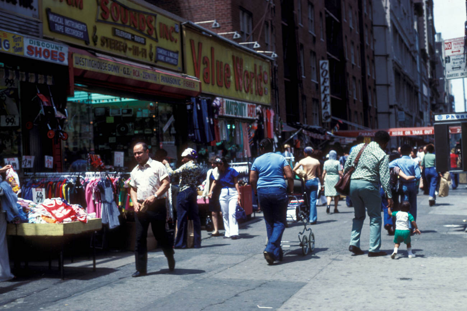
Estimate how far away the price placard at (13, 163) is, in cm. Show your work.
Endpoints: (4, 163), (19, 163)
Real span ≈ 25.7 cm
Span in pixels = 19 - 4 = 15 px
Focal length ≈ 580 px
Depth = focal length × real span / span in pixels = 580 × 25.7 / 15 = 993.7 cm
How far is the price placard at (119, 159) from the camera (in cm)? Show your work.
Endpoints: (119, 151), (118, 167)
Real span ≈ 33.9 cm
Span in pixels = √((119 - 118)² + (167 - 151)²) = 16 px
Depth = focal length × real span / span in pixels = 580 × 33.9 / 16 = 1228.9 cm
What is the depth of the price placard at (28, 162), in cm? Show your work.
Endpoints: (21, 162), (34, 161)
Real span ≈ 23.7 cm
Span in pixels = √((34 - 21)² + (162 - 161)²) = 13 px
Depth = focal length × real span / span in pixels = 580 × 23.7 / 13 = 1057.4 cm
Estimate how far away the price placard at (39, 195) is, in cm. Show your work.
Endpoints: (38, 187), (38, 203)
Real span ≈ 27.1 cm
Span in pixels = 203 - 187 = 16 px
Depth = focal length × real span / span in pixels = 580 × 27.1 / 16 = 982.4 cm
